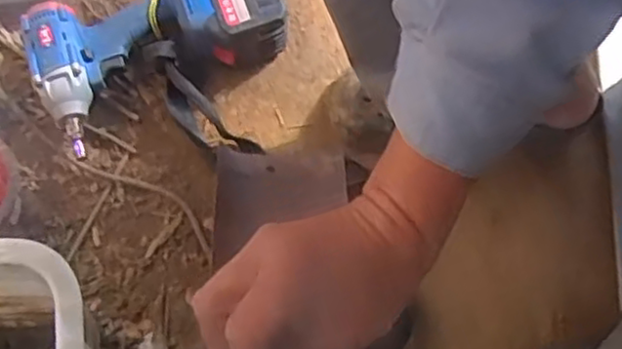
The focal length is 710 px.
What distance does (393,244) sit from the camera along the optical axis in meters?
0.398

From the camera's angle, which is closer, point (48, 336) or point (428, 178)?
point (428, 178)

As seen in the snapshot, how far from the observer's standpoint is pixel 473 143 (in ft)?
1.284

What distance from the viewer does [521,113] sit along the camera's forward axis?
393 mm

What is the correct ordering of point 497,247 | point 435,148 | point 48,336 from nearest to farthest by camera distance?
point 435,148
point 48,336
point 497,247

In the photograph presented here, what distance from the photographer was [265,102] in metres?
0.748

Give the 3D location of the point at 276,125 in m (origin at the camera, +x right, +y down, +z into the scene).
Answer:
(-0.036, -0.052, 0.741)

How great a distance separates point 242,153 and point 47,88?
20.7cm

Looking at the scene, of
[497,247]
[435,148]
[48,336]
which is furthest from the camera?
[497,247]

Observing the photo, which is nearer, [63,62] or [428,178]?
[428,178]

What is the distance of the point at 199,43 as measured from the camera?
705mm

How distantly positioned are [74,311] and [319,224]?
15.1cm

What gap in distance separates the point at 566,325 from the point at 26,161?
1.845ft

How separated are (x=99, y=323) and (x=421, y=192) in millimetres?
392

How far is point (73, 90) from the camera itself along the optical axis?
0.687 meters

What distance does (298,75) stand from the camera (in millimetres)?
760

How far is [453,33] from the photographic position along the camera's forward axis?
368 millimetres

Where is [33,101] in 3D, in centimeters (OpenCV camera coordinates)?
(-29.9, -7.8, 73.3)

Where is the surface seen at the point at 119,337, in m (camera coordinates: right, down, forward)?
(-0.180, 0.154, 0.659)

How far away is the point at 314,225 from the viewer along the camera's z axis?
0.411 m

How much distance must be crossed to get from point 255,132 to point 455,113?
37.8cm

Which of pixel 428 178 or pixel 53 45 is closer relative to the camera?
pixel 428 178

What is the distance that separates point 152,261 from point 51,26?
0.867ft
